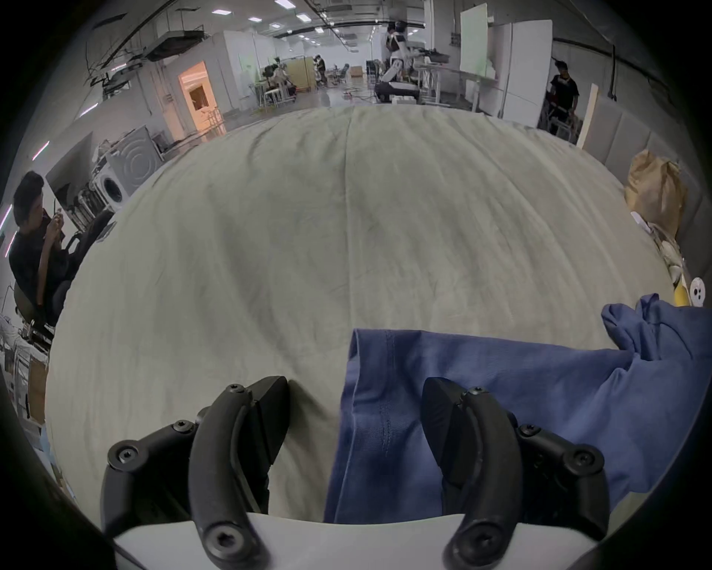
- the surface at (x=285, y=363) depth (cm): 11
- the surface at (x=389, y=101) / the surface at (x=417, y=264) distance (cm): 368
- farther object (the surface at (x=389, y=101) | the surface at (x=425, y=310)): surface at (x=389, y=101)
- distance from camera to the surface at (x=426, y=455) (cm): 9
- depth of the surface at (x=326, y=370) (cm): 11
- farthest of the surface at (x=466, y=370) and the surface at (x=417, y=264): surface at (x=417, y=264)
